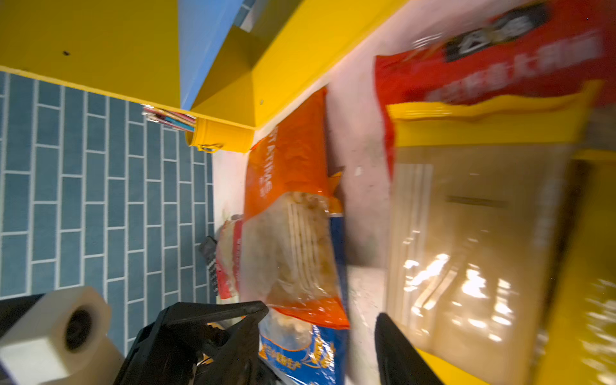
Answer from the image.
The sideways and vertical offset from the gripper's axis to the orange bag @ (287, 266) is 2.6cm left and 8.2cm down.
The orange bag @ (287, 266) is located 15.0cm from the end effector's fingertips.
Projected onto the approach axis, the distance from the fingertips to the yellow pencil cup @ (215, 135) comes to 37.8cm.
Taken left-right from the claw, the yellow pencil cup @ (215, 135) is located 18.9cm left.
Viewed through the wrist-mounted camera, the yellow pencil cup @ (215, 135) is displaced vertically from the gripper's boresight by 0.1cm up.
